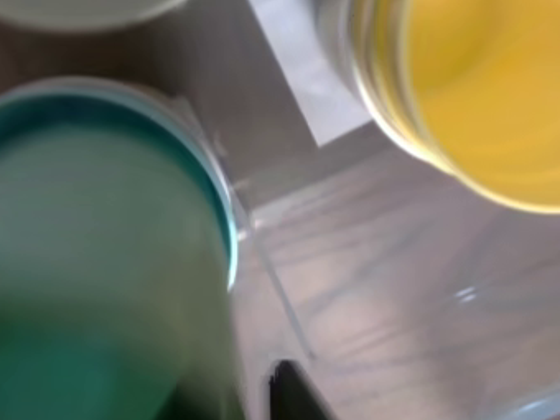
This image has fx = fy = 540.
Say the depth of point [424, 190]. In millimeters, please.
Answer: 252
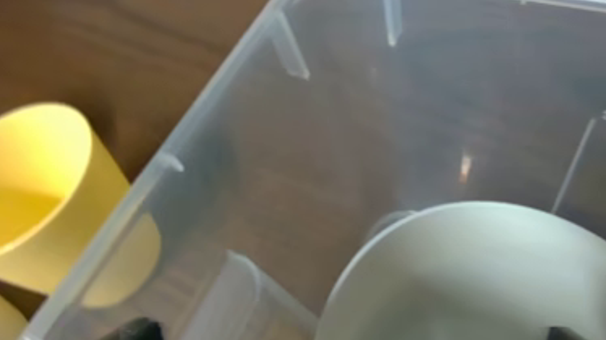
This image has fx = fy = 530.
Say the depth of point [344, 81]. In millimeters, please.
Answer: 183
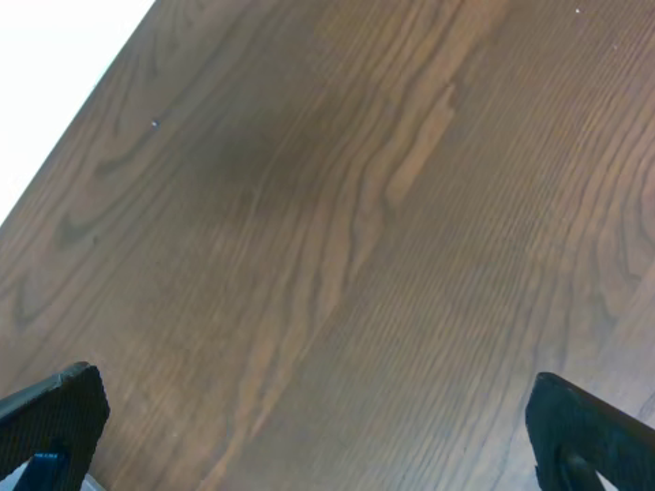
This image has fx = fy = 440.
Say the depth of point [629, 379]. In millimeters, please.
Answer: 314
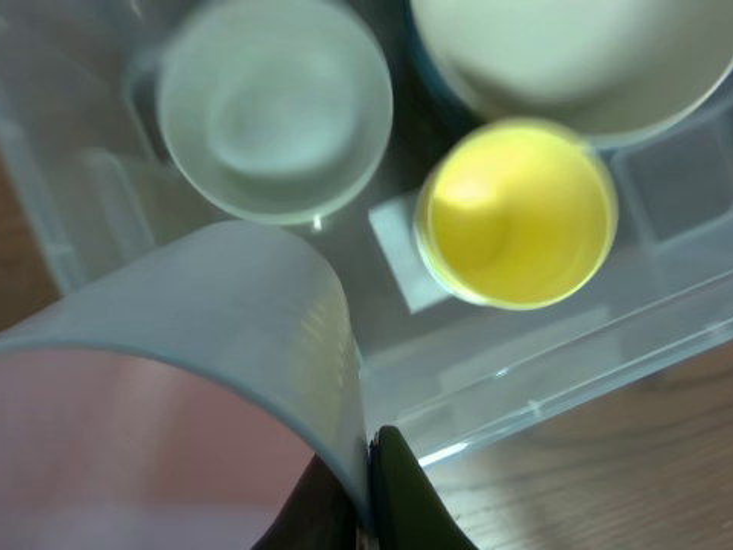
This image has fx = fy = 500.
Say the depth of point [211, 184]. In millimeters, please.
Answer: 265
